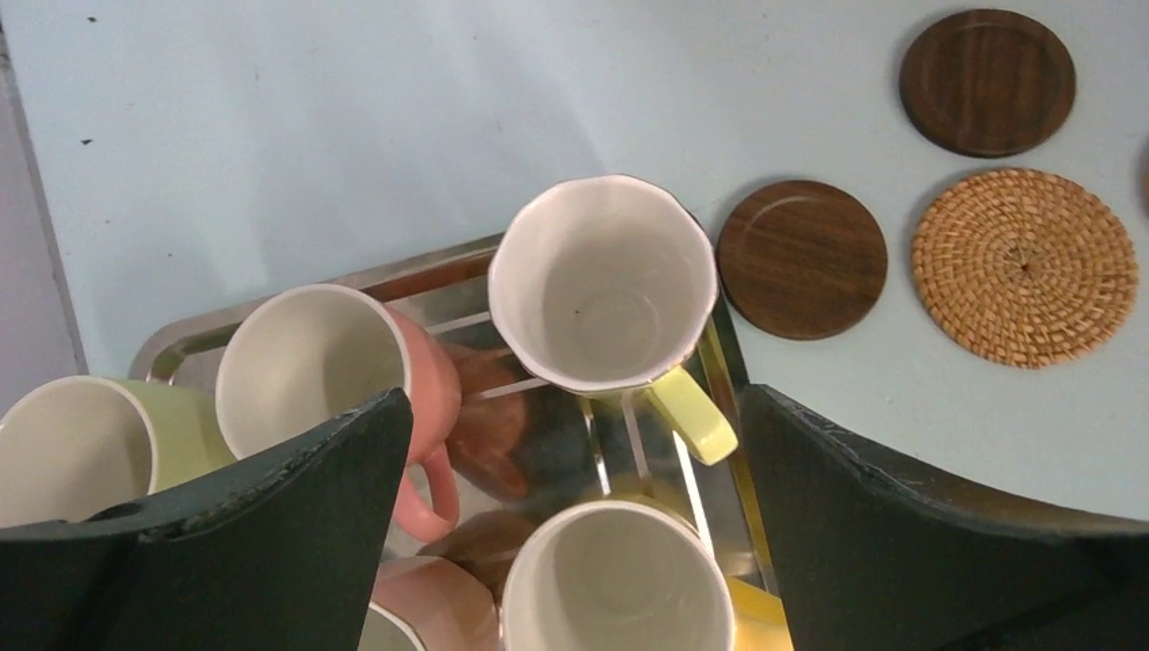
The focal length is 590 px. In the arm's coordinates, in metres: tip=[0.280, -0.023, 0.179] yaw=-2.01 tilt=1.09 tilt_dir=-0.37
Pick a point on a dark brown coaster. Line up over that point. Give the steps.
Dark brown coaster: at (802, 258)
Spot straight below the gripper: (621, 428)
Offset right in the picture: about 0.101 m
Offset up in the picture: about 0.091 m
Picture right, in the arm's axes = (cos(yaw), sin(yaw)) = (cos(-2.01), sin(-2.01)) = (-0.425, -0.905)
Picture up, in the arm's axes = (-sin(yaw), cos(yaw)) = (0.905, -0.425)
Move = offset right * picture right + offset up * picture up = 0.101 * (-0.425, -0.905) + 0.091 * (0.905, -0.425) = (0.039, -0.130) m
New position = tip + move = (0.280, -0.023) + (0.039, -0.130) = (0.319, -0.153) m
Length of the move = sqrt(0.039^2 + (-0.130)^2) = 0.136 m
Lined up already (within 0.02 m)? 0.136 >= 0.02, so no
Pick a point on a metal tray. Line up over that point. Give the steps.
Metal tray: at (407, 275)
Spot straight below the gripper: (621, 428)
Offset right in the picture: about -0.121 m
Offset up in the picture: about 0.089 m
Picture right, in the arm's axes = (cos(yaw), sin(yaw)) = (cos(-2.01), sin(-2.01)) = (-0.425, -0.905)
Picture up, in the arm's axes = (-sin(yaw), cos(yaw)) = (0.905, -0.425)
Move = offset right * picture right + offset up * picture up = -0.121 * (-0.425, -0.905) + 0.089 * (0.905, -0.425) = (0.132, 0.072) m
New position = tip + move = (0.280, -0.023) + (0.132, 0.072) = (0.412, 0.049) m
Length of the move = sqrt(0.132^2 + 0.072^2) = 0.150 m
Lined up already (within 0.02 m)? 0.150 >= 0.02, so no
